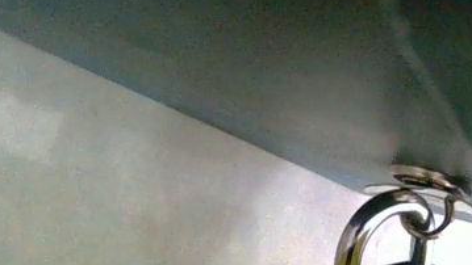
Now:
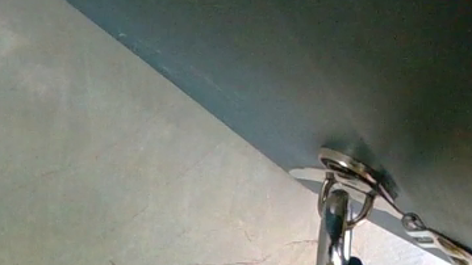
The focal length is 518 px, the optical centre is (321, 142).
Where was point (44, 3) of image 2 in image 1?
[137, 110]
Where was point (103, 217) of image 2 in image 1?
out of view
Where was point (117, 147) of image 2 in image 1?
[204, 228]
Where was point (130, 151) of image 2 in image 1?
[214, 230]
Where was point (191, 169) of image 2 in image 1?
[263, 236]
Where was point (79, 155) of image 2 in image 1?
[175, 243]
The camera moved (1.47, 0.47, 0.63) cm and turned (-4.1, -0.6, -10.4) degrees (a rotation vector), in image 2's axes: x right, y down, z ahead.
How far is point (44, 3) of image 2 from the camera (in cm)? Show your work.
Same point in image 1: (137, 110)
Lens distortion: small
With the camera's turn undone = (137, 110) rotated by (4.1, 0.6, 10.4) degrees = (154, 40)
Parallax in x = 154 − 44 = 110 px
Pixels from centre = 154 − 321 = -167 px
Depth = (focal length × move right − pixels from centre × move ahead) / parallax = (518 × 1.47 − (-167) × 0.63) / 110 = (761.46 − (-105.21)) / 110 = 866.67 / 110 = 7.9 cm
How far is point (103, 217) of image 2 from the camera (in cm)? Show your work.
Same point in image 1: out of view, so can't triangulate
Estimated depth ≈ 10.4 cm
